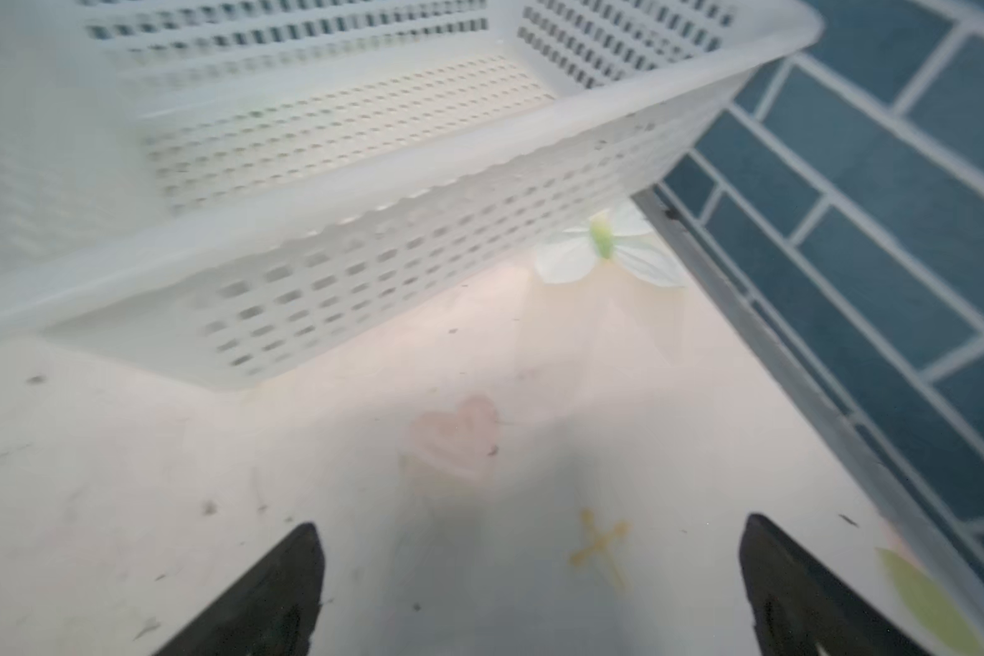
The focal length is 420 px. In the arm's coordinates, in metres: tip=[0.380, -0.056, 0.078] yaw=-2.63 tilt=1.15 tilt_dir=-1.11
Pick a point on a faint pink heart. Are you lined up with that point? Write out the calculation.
Faint pink heart: pixel (457, 435)
Going straight down, the gripper lands at: (496, 580)
Offset right in the picture: about -0.018 m
Offset up in the picture: about 0.048 m
Picture right, in the arm's axes = (cos(yaw), sin(yaw)) = (cos(-2.63), sin(-2.63)) = (-0.872, -0.490)
Picture up, in the arm's axes = (-sin(yaw), cos(yaw)) = (0.490, -0.872)
Move = offset right * picture right + offset up * picture up = -0.018 * (-0.872, -0.490) + 0.048 * (0.490, -0.872) = (0.039, -0.033) m
Target = tip + move = (0.380, -0.056) + (0.039, -0.033) = (0.419, -0.089) m
Length of the move = sqrt(0.039^2 + (-0.033)^2) = 0.051 m
Lined up (within 0.02 m)? 0.051 >= 0.02, so no
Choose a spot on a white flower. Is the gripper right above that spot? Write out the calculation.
White flower: pixel (605, 244)
Going straight down, the gripper lands at: (496, 580)
Offset right in the picture: about 0.060 m
Offset up in the picture: about 0.159 m
Picture right, in the arm's axes = (cos(yaw), sin(yaw)) = (cos(-2.63), sin(-2.63)) = (-0.872, -0.490)
Picture up, in the arm's axes = (-sin(yaw), cos(yaw)) = (0.490, -0.872)
Move = offset right * picture right + offset up * picture up = 0.060 * (-0.872, -0.490) + 0.159 * (0.490, -0.872) = (0.026, -0.168) m
Target = tip + move = (0.380, -0.056) + (0.026, -0.168) = (0.406, -0.224) m
Length of the move = sqrt(0.026^2 + (-0.168)^2) = 0.170 m
Lined up (within 0.02 m)? 0.170 >= 0.02, so no
